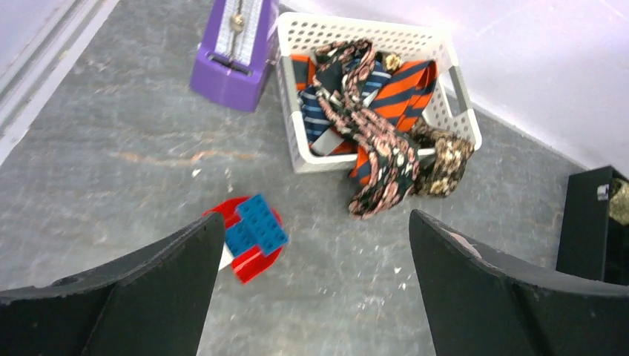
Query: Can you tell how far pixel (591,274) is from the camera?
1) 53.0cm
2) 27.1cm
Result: 1)
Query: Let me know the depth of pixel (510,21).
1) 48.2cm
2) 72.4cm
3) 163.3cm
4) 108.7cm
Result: 1)
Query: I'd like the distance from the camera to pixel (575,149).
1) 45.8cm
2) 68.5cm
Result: 2)
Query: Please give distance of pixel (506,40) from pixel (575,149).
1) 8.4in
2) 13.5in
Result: 2)
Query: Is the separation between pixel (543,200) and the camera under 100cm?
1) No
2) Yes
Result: 2)
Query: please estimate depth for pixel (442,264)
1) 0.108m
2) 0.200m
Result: 1)
